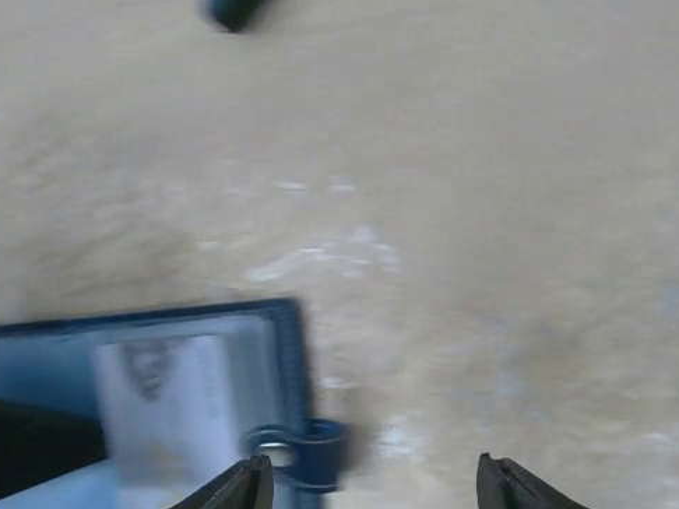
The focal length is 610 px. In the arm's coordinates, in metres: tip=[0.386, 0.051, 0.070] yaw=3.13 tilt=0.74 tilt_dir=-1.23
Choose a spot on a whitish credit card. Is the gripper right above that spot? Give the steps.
Whitish credit card: pixel (165, 392)
Where the gripper would land: (430, 398)
Offset right in the picture ≈ -0.100 m
Offset up in the picture ≈ -0.003 m
Picture right, in the arm's axes = (cos(yaw), sin(yaw)) = (cos(3.13), sin(3.13)) = (-1.000, 0.012)
Picture up, in the arm's axes = (-sin(yaw), cos(yaw)) = (-0.012, -1.000)
Move = offset right × picture right + offset up × picture up = -0.100 × (-1.000, 0.012) + (-0.003) × (-0.012, -1.000) = (0.100, 0.002) m
New position = tip + move = (0.386, 0.051) + (0.100, 0.002) = (0.486, 0.053) m
Length of the move = √(0.100² + 0.002²) = 0.100 m
Lined up (within 0.02 m)? 0.100 ≥ 0.02, so no
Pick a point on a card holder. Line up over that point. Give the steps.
Card holder: pixel (21, 361)
Where the gripper would land: (430, 398)
Offset right in the picture ≈ -0.170 m
Offset up in the picture ≈ 0.005 m
Picture right, in the arm's axes = (cos(yaw), sin(yaw)) = (cos(3.13), sin(3.13)) = (-1.000, 0.012)
Picture up, in the arm's axes = (-sin(yaw), cos(yaw)) = (-0.012, -1.000)
Move = offset right × picture right + offset up × picture up = -0.170 × (-1.000, 0.012) + 0.005 × (-0.012, -1.000) = (0.170, -0.007) m
New position = tip + move = (0.386, 0.051) + (0.170, -0.007) = (0.556, 0.044) m
Length of the move = √(0.170² + (-0.007)²) = 0.170 m
Already lined up (within 0.02 m)? 0.170 ≥ 0.02, so no
